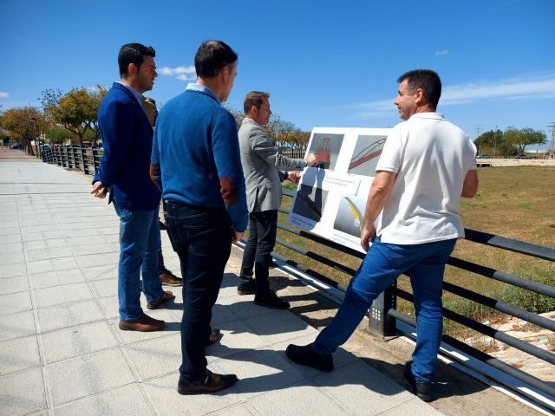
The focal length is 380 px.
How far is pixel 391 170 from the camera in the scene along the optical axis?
1.98m

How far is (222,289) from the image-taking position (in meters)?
3.76

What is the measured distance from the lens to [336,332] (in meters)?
2.29

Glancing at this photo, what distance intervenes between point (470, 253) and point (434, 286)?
701 centimetres

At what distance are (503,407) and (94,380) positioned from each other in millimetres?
2343

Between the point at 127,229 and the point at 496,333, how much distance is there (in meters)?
2.51

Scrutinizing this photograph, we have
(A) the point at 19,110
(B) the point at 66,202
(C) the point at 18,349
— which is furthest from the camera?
(A) the point at 19,110

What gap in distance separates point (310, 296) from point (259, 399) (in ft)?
5.03

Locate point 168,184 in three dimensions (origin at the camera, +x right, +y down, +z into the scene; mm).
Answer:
(-582, -128, 2031)

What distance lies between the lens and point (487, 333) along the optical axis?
2314mm

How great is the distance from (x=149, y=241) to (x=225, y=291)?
35.4 inches

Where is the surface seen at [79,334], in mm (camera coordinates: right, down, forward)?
(-1466, 940, 2809)

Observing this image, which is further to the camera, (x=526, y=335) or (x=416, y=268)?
(x=526, y=335)

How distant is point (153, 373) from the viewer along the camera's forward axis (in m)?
2.35

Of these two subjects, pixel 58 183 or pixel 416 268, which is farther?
pixel 58 183

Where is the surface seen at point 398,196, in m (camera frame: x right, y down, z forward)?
(0.66, -0.06, 2.08)

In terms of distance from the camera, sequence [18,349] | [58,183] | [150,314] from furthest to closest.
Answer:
1. [58,183]
2. [150,314]
3. [18,349]

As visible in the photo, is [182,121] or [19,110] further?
[19,110]

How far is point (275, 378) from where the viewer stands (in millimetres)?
2350

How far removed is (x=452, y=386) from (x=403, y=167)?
137 cm

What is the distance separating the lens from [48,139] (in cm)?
7194

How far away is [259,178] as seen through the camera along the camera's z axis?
3.16 m

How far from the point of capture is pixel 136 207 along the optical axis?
274 centimetres
